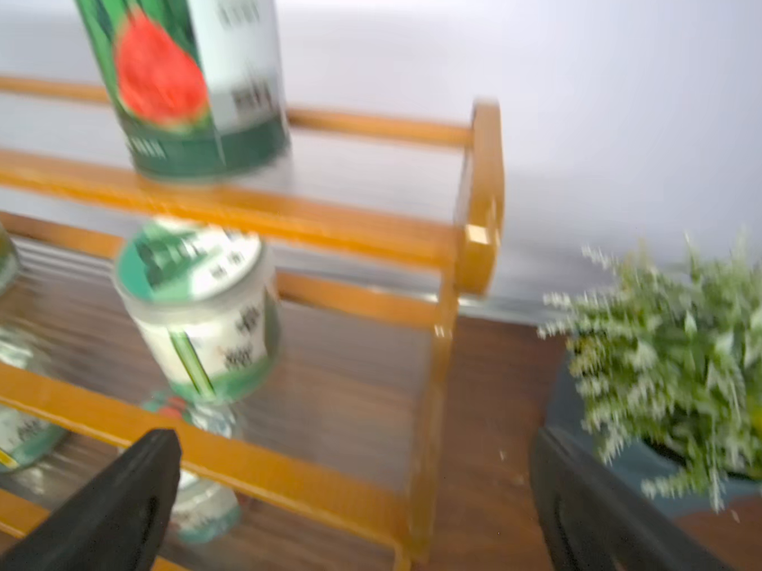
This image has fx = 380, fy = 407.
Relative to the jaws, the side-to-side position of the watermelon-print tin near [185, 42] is 5.4cm left.
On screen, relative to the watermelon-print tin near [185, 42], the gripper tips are lower.
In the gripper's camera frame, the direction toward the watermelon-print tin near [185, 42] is up.
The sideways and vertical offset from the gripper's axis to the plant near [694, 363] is 20.6cm right and 7.3cm down.
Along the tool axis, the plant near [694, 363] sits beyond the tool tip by 10.6cm.
